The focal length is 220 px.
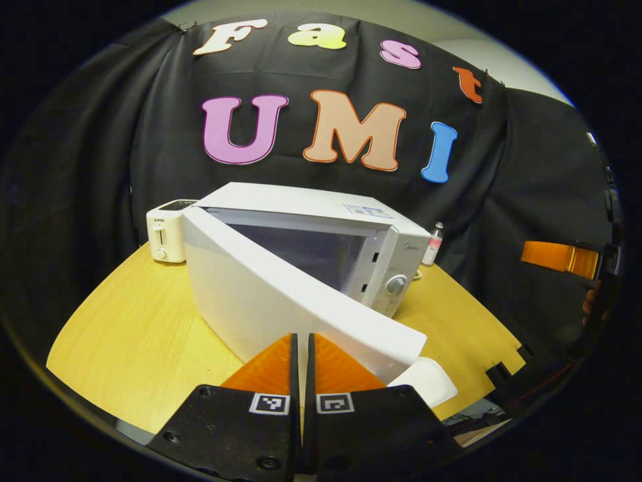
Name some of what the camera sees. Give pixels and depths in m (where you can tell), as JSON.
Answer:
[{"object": "white microwave oven", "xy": [310, 254]}, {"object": "round wooden table", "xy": [137, 334], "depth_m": 0.244}, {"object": "white toaster", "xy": [166, 231], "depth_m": 0.453}, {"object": "small bottle", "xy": [433, 244]}]

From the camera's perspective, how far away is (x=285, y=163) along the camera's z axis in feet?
2.18

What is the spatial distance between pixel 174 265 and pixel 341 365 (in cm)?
56.8

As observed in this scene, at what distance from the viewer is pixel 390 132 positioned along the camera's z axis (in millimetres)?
632

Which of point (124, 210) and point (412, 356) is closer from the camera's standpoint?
point (412, 356)

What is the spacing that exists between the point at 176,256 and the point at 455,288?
0.88 meters

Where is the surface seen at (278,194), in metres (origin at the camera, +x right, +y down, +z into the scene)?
(-0.086, -0.109, 0.424)

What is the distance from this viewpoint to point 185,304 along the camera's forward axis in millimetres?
366

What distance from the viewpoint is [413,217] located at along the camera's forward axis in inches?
32.07

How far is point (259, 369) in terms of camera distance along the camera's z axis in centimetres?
8.9

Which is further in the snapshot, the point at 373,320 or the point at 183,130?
the point at 183,130

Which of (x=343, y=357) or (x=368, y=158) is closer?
(x=343, y=357)

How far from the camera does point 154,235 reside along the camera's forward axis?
0.45m

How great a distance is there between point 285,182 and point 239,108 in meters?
0.36

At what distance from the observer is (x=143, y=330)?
0.26 meters

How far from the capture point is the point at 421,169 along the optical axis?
715 millimetres

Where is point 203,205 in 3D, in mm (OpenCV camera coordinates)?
(-179, -64, 288)

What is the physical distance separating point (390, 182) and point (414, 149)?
0.18m
